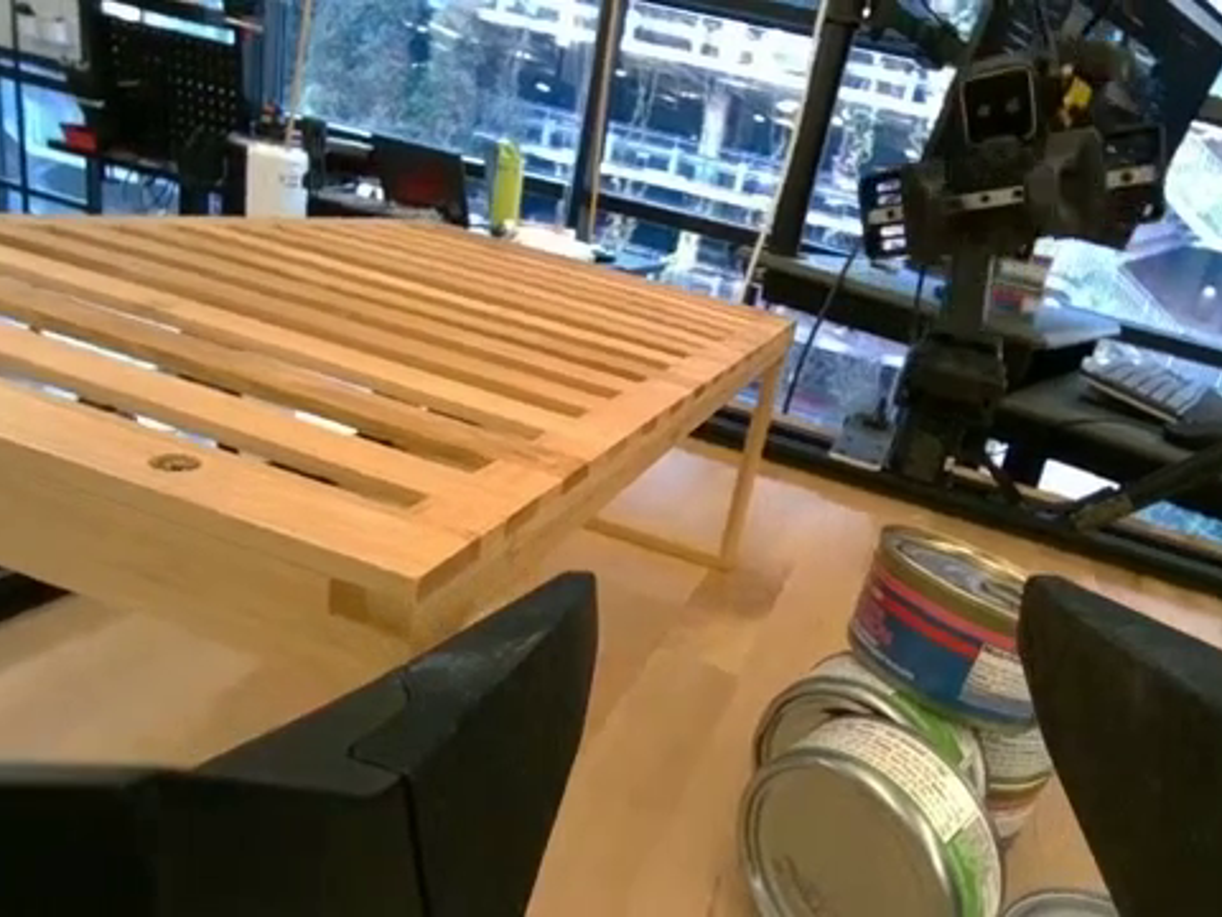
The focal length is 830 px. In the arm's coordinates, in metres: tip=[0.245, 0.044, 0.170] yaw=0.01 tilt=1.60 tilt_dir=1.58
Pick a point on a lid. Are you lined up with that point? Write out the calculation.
Lid: at (963, 576)
Where the gripper would land if it went straight down: (763, 768)
Offset right in the image ≈ 0.091 m
Offset up in the image ≈ 0.176 m
Image right, in the arm's axes = (cos(yaw), sin(yaw)) = (cos(0.01), sin(0.01)) = (1.000, 0.010)
Image up, in the arm's axes = (-sin(yaw), cos(yaw)) = (-0.010, 1.000)
Move = offset right × image right + offset up × image up = 0.091 × (1.000, 0.010) + 0.176 × (-0.010, 1.000) = (0.089, 0.177) m
Goal = tip + move = (0.245, 0.044) + (0.089, 0.177) = (0.334, 0.221) m
Length of the move = √(0.089² + 0.177²) = 0.198 m
Lined up (within 0.02 m)? 0.198 ≥ 0.02, so no
